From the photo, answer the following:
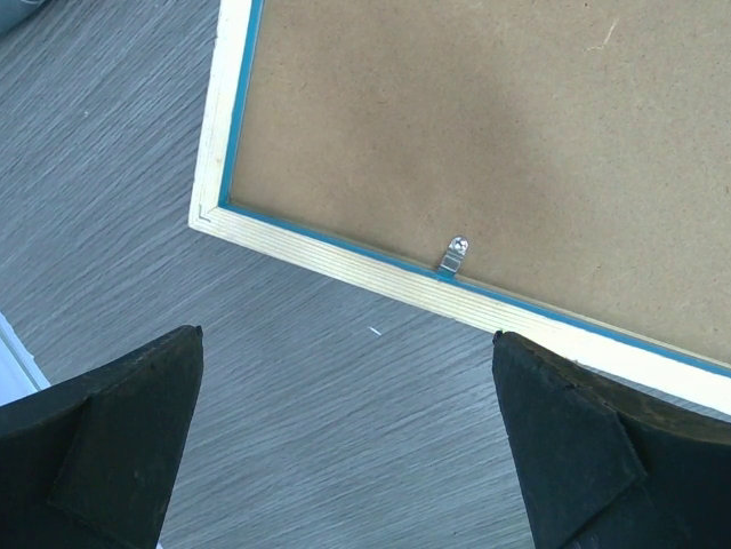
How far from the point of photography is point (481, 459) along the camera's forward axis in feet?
0.824

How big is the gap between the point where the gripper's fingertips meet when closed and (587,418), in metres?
0.075

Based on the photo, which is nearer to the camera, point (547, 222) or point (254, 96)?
point (547, 222)

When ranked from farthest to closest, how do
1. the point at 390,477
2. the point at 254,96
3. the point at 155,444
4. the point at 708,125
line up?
the point at 390,477 > the point at 254,96 > the point at 708,125 > the point at 155,444

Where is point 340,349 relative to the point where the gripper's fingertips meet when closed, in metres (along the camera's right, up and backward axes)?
(-0.007, -0.020, -0.107)

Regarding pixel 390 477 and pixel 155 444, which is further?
pixel 390 477

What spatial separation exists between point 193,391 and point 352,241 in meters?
0.120

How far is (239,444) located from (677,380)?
229mm

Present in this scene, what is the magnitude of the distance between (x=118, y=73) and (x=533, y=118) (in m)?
0.206

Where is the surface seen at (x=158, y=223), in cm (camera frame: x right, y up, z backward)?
(-11.3, 2.8, -26.7)

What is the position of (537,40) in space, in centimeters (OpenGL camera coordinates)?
(6.8, 9.3, -19.8)

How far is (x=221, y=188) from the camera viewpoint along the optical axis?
0.795ft

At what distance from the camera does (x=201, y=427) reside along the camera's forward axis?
0.294 meters

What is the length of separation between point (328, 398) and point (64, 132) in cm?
20.7

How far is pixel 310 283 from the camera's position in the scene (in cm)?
25.2

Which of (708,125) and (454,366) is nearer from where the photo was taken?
(708,125)

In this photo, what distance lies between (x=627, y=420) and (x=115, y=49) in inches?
10.86

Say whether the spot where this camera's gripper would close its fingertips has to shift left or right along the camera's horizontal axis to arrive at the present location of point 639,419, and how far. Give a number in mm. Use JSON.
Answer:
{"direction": "right", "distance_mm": 49}

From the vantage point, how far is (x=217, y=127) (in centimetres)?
23.7

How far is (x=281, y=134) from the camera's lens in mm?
236

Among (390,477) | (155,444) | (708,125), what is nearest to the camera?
(155,444)

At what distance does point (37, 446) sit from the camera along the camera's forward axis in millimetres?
70

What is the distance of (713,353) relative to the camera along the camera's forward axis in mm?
210

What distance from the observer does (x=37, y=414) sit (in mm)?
79

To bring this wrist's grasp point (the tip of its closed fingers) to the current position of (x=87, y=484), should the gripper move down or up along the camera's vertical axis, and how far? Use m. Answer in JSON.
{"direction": "down", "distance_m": 0.018}

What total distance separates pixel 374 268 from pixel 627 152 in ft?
0.381

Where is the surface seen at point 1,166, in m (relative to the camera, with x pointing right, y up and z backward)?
(-0.216, 0.064, -0.285)
